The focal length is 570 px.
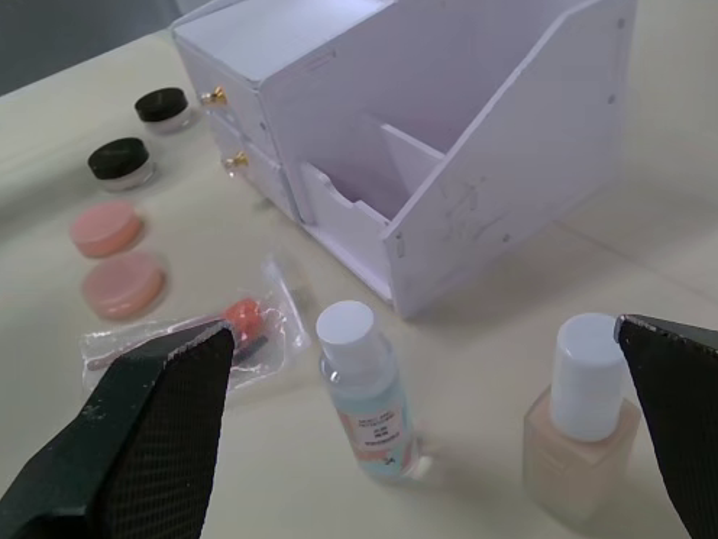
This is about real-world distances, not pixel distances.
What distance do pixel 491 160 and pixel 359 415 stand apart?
0.528ft

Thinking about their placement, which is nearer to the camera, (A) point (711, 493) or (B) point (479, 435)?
(A) point (711, 493)

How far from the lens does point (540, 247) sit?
14.57 inches

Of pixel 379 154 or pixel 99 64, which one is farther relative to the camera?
pixel 99 64

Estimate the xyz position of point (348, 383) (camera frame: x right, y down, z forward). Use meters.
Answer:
(-0.004, 0.043, 0.216)

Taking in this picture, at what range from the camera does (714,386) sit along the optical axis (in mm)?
72

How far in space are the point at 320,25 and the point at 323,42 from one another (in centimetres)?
3.5

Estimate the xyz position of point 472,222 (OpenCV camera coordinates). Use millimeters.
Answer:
(66, -27, 330)

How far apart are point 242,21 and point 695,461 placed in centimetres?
42.1

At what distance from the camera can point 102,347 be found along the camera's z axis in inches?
14.98

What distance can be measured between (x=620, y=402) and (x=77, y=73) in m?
0.81

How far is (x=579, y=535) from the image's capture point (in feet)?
0.77

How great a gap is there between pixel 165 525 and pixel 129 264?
390mm

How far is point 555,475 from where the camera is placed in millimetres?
220

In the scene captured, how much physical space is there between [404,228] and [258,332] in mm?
120

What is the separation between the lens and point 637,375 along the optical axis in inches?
3.72

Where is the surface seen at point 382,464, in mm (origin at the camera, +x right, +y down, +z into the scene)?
(11, 89, 257)

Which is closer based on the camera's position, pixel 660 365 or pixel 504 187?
pixel 660 365

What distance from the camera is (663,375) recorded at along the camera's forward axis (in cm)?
8.6

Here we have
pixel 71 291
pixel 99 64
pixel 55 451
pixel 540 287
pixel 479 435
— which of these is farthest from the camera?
pixel 99 64

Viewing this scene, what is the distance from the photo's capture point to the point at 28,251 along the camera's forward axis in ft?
1.58

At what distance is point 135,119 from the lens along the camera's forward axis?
63.1 centimetres

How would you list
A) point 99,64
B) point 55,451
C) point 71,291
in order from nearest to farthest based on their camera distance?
point 55,451
point 71,291
point 99,64
